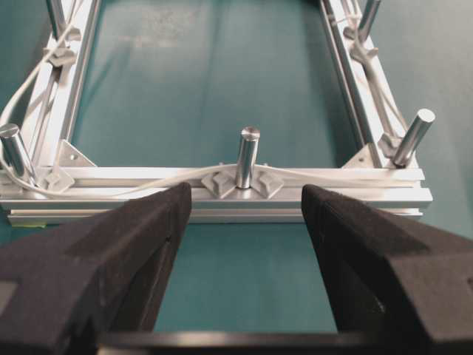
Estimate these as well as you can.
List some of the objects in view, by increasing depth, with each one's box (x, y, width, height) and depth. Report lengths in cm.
metal cylindrical peg: [236, 126, 24, 63], 29.7 cm
metal cylindrical peg: [0, 124, 36, 61], 29.9 cm
metal cylindrical peg: [392, 109, 43, 57], 32.0 cm
white cable: [255, 164, 157, 24], 34.9 cm
aluminum frame: [0, 0, 432, 226], 36.5 cm
metal cylindrical peg: [358, 0, 23, 43], 43.7 cm
white cable: [347, 14, 61, 116], 47.8 cm

